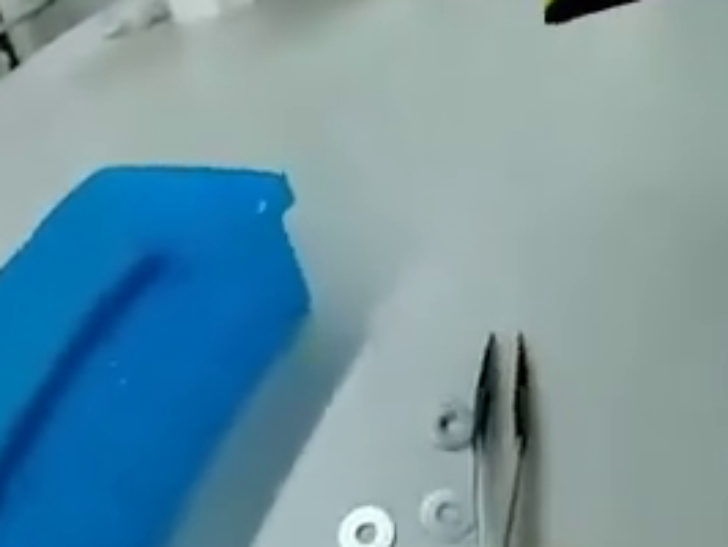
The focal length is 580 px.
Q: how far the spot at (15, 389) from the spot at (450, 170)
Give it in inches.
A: 8.7 inches
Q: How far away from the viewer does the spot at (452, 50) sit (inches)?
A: 15.2 inches
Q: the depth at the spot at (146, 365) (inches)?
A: 8.8 inches
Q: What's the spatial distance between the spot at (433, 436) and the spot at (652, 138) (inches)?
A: 7.7 inches
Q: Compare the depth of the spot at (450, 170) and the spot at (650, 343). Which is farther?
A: the spot at (450, 170)
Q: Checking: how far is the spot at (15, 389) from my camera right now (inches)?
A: 8.5 inches
